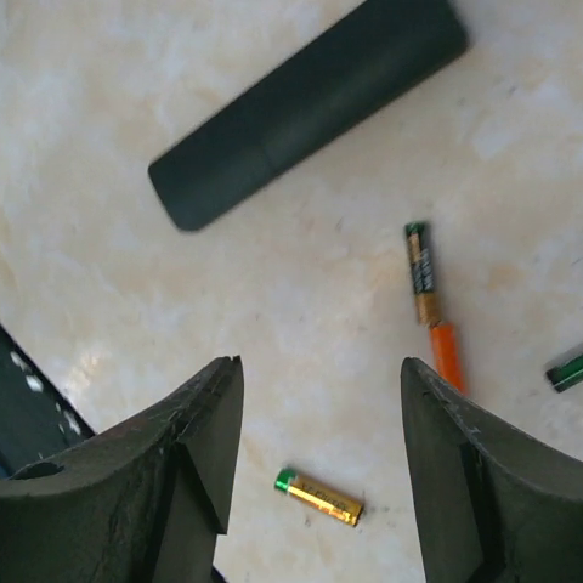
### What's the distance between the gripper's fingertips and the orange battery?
0.084 m

